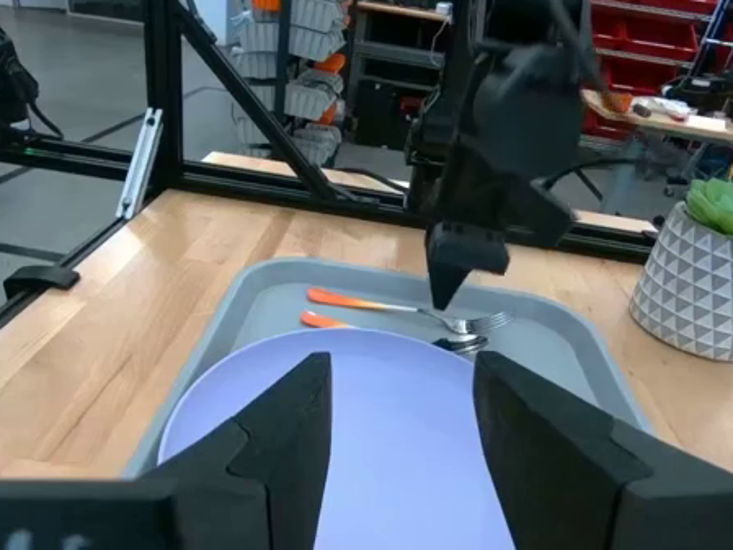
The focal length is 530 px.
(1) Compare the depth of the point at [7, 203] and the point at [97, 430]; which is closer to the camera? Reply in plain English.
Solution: The point at [97, 430] is nearer the lens.
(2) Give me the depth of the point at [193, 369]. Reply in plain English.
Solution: Depth: 37.6 cm.
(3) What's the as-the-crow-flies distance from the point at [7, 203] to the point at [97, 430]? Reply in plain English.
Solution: approx 263.9 cm
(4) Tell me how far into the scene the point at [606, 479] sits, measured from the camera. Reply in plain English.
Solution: About 6.1 cm.
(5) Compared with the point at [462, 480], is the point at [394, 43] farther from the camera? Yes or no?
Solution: yes
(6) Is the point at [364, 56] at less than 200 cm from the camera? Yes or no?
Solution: no
